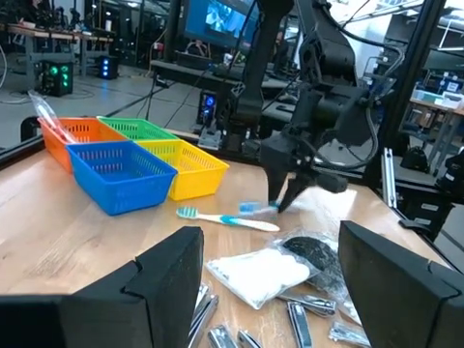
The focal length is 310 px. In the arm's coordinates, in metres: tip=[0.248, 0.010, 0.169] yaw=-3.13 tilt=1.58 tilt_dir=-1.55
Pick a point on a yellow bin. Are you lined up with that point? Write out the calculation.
Yellow bin: at (193, 180)
Where the gripper would land if it went straight down: below the image
Offset right in the image ≈ -0.066 m
Offset up in the image ≈ 0.380 m
Image right, in the arm's axes = (cos(yaw), sin(yaw)) = (cos(-3.13), sin(-3.13)) = (-1.000, -0.012)
Image up, in the arm's axes = (-sin(yaw), cos(yaw)) = (0.012, -1.000)
Move = offset right * image right + offset up * image up = -0.066 * (-1.000, -0.012) + 0.380 * (0.012, -1.000) = (0.071, -0.379) m
Goal = tip + move = (0.248, 0.010) + (0.071, -0.379) = (0.319, -0.369) m
Length of the move = sqrt(0.071^2 + (-0.379)^2) = 0.386 m
Lined up (within 0.02 m)? 0.386 >= 0.02, so no
